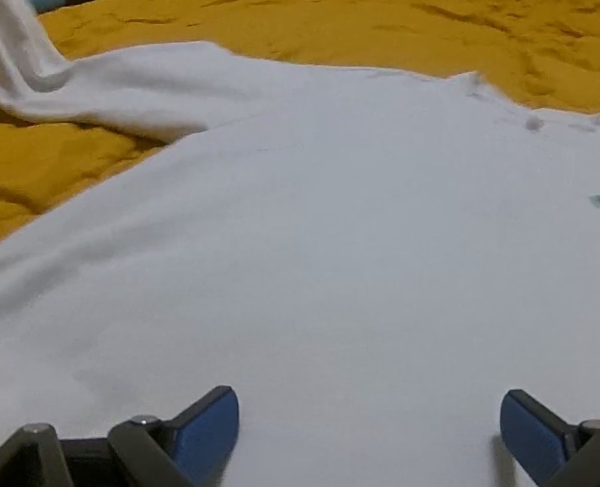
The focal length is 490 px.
What's the z-distance of the surface at (x=432, y=265) from the camera? In centimeters, please. Answer: 21
What's the z-distance of the surface at (x=290, y=77) from the camera? In centimeters, please. Answer: 39
What's the z-distance of the surface at (x=412, y=216) from the camera? In centimeters, please. Answer: 24
What's the z-distance of the surface at (x=498, y=311) from the camera? In centimeters, please. Answer: 19
What's the z-distance of the surface at (x=332, y=472) from the camera? In centimeters, please. Answer: 13
What's the z-distance of the surface at (x=133, y=6) from the camera? In centimeters, please. Answer: 71
